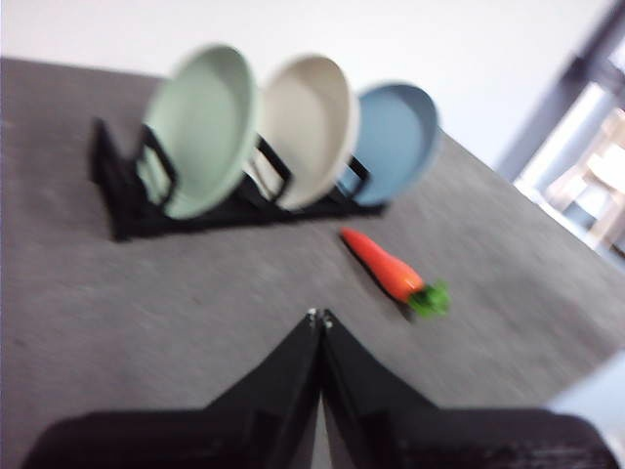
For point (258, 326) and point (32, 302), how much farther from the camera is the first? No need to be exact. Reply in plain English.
The gap is 7 cm.
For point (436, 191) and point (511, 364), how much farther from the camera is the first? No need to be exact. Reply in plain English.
The gap is 32 cm.
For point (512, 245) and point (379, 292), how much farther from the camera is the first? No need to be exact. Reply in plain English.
The gap is 24 cm.
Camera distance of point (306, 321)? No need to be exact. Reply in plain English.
Looks like 12 cm.
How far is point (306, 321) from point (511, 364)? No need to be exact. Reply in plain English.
~51 cm
